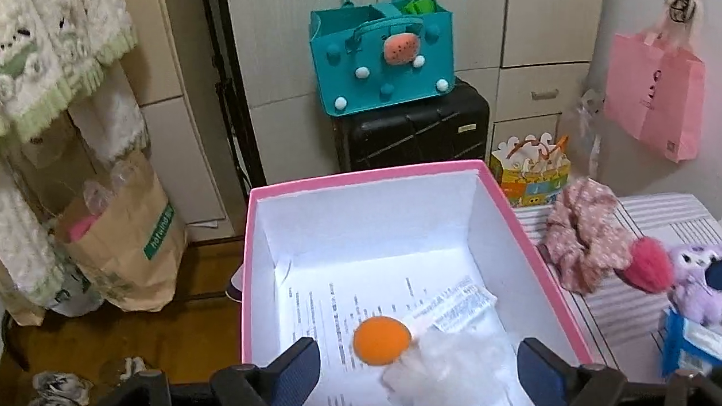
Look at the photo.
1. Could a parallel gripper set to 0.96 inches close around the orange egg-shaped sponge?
No.
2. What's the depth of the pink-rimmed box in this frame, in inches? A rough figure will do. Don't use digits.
Sixteen inches.
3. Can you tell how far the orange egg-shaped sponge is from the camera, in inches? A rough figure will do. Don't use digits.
Thirteen inches.
